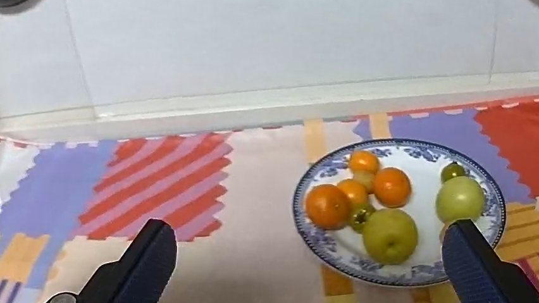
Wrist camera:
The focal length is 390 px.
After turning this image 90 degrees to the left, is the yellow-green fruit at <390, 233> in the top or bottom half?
Top

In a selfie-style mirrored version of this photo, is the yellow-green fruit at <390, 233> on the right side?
No

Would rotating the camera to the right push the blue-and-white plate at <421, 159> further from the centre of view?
No

